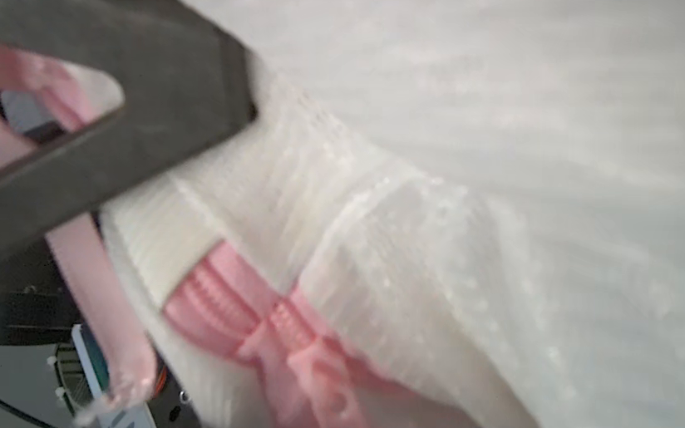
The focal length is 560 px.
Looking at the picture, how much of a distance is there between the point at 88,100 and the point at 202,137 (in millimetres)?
19

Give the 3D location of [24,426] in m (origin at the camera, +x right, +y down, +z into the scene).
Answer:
(-0.242, 0.147, 0.444)

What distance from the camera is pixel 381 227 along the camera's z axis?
7.1cm

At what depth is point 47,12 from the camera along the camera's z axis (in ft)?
0.203

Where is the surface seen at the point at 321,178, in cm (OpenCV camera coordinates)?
(-0.3, -0.5, 7.4)

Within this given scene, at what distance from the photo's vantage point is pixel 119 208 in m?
0.085

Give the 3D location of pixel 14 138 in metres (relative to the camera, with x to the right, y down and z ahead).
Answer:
(-0.046, -0.010, 0.078)

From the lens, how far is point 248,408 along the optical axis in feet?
0.298

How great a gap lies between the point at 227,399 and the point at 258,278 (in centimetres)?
2.0

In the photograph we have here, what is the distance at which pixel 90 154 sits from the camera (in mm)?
73

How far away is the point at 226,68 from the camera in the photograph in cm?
6.8

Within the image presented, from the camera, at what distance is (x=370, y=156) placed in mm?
70

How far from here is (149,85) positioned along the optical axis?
0.068 m

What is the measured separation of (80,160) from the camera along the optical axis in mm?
73
